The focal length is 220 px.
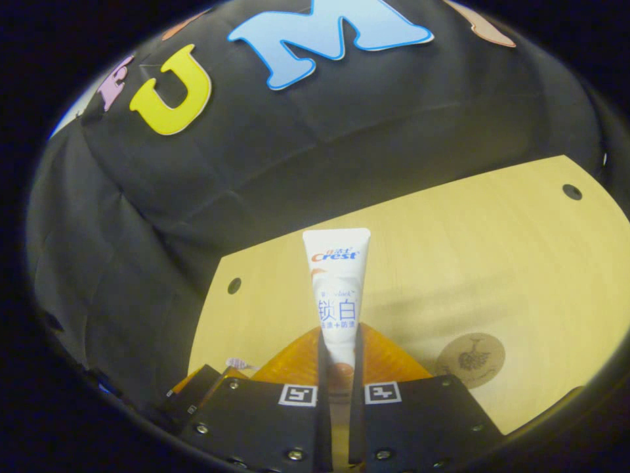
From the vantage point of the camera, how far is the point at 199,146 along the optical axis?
46.5 centimetres

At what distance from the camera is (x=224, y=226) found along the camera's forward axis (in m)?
0.658

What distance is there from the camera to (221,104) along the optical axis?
1.242 ft

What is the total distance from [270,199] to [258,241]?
194 mm

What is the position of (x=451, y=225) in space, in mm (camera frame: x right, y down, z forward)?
(238, -25, 313)

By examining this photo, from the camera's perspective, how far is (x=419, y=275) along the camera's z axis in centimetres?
28.6

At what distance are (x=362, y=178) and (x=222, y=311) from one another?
0.530m

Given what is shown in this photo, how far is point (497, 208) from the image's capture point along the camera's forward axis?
0.270 metres

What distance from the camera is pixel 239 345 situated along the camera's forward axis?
1.254ft

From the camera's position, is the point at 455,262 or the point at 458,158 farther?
the point at 458,158

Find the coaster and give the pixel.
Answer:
[470, 359]

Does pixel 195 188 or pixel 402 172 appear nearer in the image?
pixel 402 172

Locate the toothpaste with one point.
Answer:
(337, 288)

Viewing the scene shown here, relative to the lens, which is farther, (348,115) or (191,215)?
(191,215)

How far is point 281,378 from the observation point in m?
0.074

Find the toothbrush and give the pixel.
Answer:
(239, 362)

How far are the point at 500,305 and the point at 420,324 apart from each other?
0.115 metres

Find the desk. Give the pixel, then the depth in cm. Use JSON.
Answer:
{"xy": [477, 249], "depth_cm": 25.2}

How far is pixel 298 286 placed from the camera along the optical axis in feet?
1.390

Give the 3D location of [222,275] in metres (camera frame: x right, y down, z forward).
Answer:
(-0.308, 0.142, 0.637)

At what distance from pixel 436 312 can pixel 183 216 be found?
75.7cm
